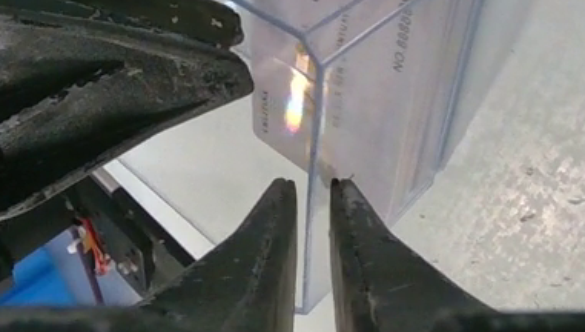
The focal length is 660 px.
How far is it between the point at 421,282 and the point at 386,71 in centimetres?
8.0

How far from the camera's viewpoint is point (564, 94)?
0.157 metres

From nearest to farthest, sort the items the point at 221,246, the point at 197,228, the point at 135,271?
1. the point at 221,246
2. the point at 197,228
3. the point at 135,271

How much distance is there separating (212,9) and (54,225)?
338mm

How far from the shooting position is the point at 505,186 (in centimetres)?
18.9

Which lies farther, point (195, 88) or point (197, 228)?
point (197, 228)

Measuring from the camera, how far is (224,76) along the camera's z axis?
0.174 metres

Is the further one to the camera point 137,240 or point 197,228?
point 137,240

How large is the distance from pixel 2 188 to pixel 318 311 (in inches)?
7.42

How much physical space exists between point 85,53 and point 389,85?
2.93 inches

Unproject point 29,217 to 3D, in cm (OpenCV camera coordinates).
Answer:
(-18.1, 3.5, 46.5)

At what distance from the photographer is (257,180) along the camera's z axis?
0.295m

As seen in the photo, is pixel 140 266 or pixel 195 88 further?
pixel 140 266

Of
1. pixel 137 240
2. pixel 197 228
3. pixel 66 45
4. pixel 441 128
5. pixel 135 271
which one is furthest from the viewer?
pixel 135 271

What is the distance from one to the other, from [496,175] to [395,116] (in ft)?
0.143

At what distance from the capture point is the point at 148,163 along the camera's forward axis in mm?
379

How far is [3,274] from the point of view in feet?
1.464

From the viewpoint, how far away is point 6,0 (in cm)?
14.4

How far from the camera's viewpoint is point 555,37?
0.492ft

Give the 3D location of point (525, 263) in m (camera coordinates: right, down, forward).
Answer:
(0.071, 0.029, 0.201)

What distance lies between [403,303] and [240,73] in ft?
0.351

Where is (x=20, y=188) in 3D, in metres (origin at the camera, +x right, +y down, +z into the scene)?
(-0.071, 0.006, 0.176)

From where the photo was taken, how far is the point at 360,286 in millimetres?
86
